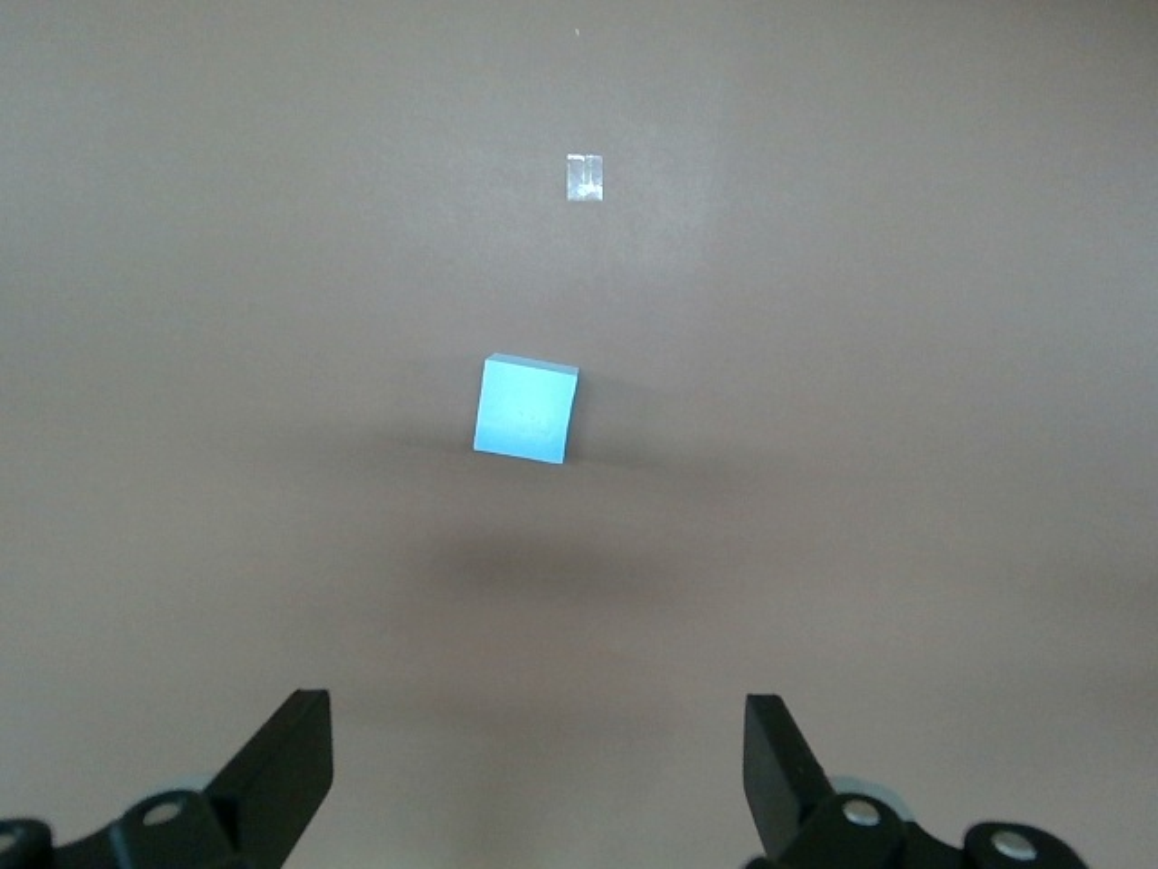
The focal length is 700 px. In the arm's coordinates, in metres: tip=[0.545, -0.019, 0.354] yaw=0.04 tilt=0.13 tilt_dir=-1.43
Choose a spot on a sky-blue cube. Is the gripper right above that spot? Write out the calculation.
Sky-blue cube: at (527, 408)
Spot straight below the gripper: (562, 437)
Offset right in the picture ≈ -0.022 m
Offset up in the picture ≈ 0.020 m
Picture right, in the arm's axes = (cos(yaw), sin(yaw)) = (cos(0.04), sin(0.04)) = (0.999, 0.040)
Picture up, in the arm's axes = (-sin(yaw), cos(yaw)) = (-0.040, 0.999)
Move = offset right × picture right + offset up × picture up = -0.022 × (0.999, 0.040) + 0.020 × (-0.040, 0.999) = (-0.023, 0.019) m
Target = tip + move = (0.545, -0.019) + (-0.023, 0.019) = (0.522, 0.000) m
Length of the move = √((-0.023)² + 0.019²) = 0.030 m
Lined up (within 0.02 m)? 0.030 ≥ 0.02, so no
